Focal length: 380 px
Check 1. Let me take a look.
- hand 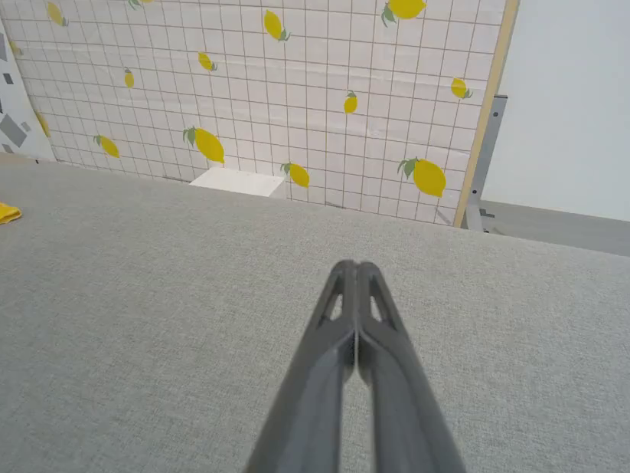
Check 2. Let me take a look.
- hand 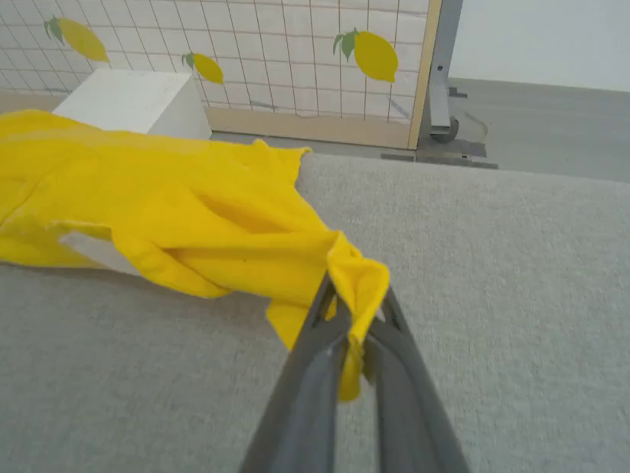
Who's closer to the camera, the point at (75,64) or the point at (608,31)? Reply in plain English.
It looks like the point at (608,31) is nearer.

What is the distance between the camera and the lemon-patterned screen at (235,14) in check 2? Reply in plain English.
I'd say 67.3 centimeters.

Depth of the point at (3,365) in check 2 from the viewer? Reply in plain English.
About 18.6 centimeters.

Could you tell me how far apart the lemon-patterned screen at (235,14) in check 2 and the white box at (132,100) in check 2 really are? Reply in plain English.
Roughly 25.9 centimeters in a straight line.

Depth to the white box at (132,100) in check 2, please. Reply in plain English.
75.0 centimeters from the camera.

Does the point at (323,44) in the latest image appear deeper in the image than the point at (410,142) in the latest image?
no

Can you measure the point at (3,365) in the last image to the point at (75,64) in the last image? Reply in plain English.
They're about 85.5 centimeters apart.

